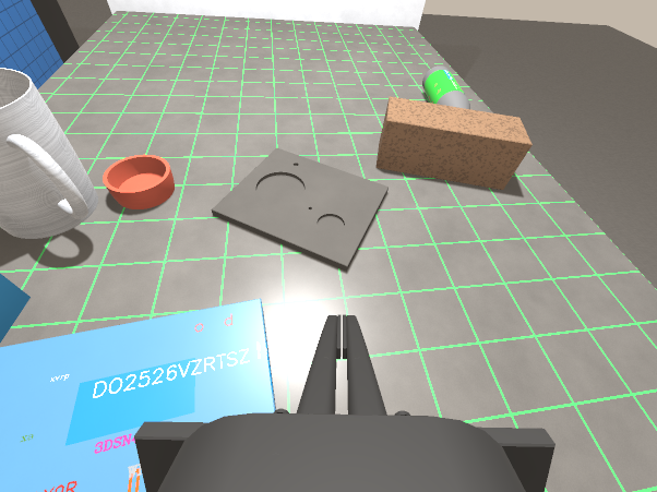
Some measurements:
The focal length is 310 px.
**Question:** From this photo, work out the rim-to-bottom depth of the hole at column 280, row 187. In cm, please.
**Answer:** 0.4 centimetres

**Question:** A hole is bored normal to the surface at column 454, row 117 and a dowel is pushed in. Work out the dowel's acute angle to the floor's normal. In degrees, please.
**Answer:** 0°

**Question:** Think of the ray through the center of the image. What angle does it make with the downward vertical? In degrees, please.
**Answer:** 39°

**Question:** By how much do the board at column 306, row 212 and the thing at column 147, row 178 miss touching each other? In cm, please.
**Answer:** 5.2 centimetres

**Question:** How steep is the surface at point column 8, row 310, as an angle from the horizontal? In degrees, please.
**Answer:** 90°

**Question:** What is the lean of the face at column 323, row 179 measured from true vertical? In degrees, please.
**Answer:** 90°

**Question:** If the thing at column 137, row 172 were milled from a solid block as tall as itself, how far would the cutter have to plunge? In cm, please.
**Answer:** 2.0 centimetres

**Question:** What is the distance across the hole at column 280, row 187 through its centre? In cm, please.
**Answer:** 5.2 centimetres

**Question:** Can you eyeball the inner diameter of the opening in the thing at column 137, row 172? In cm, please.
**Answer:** 5.2 centimetres

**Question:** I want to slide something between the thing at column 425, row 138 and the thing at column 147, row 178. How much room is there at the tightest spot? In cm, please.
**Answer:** 22.8 centimetres

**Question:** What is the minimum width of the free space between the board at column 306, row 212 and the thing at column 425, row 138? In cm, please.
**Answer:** 3.5 centimetres

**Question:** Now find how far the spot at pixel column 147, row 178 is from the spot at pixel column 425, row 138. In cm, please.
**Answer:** 30.3 centimetres

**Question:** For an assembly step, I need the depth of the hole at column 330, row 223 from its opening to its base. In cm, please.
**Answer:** 0.3 centimetres

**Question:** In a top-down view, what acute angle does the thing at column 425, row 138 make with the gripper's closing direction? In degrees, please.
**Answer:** 8°

